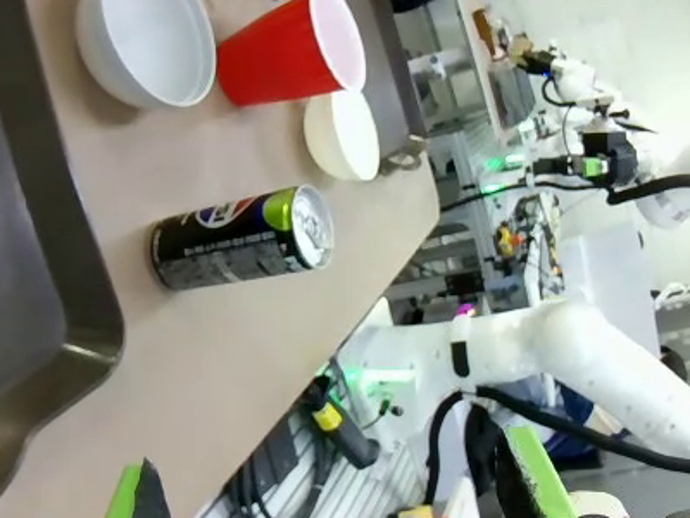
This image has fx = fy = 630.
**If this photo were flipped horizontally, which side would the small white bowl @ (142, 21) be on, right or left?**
Right

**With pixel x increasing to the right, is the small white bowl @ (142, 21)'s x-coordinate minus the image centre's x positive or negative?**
Negative

